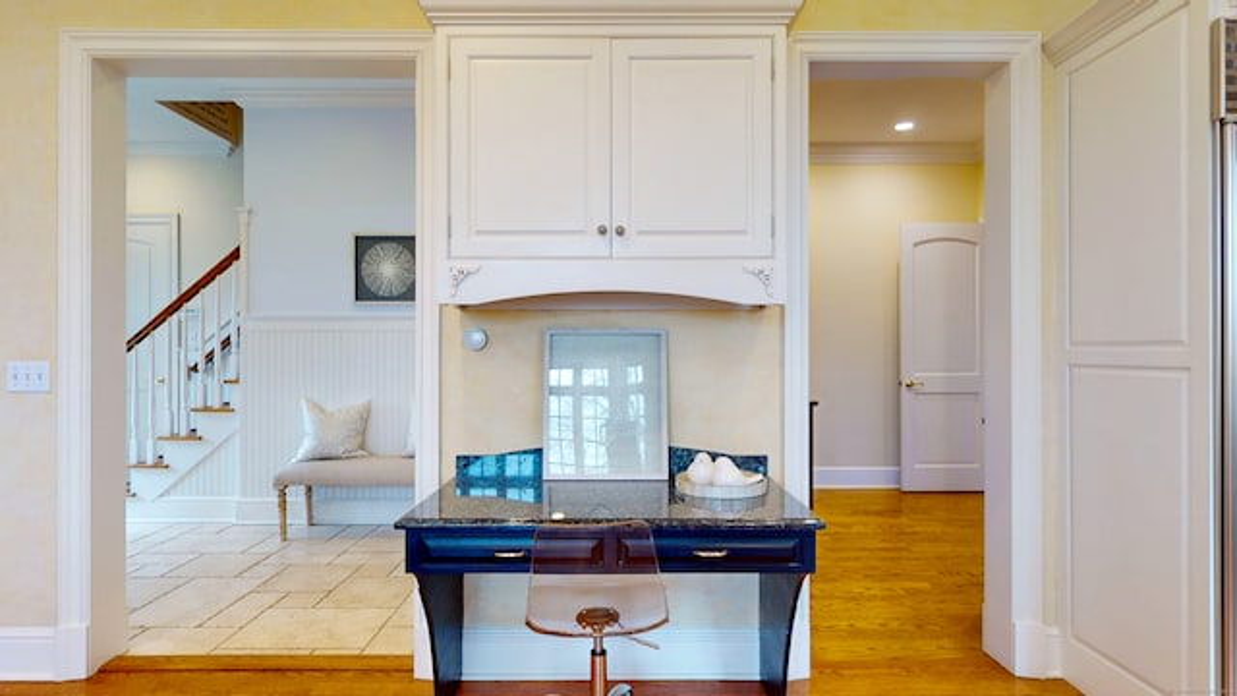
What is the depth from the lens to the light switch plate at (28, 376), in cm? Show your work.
Edge pixels: (5, 376), (51, 376)
Real span parallel to the image plane: about 17.0 cm
Span in the image = 51 - 5 = 46 px
Focal length: about 730 px
Distance = focal length * real span / span in the image = 730 * 17.0 / 46 = 269.8 cm
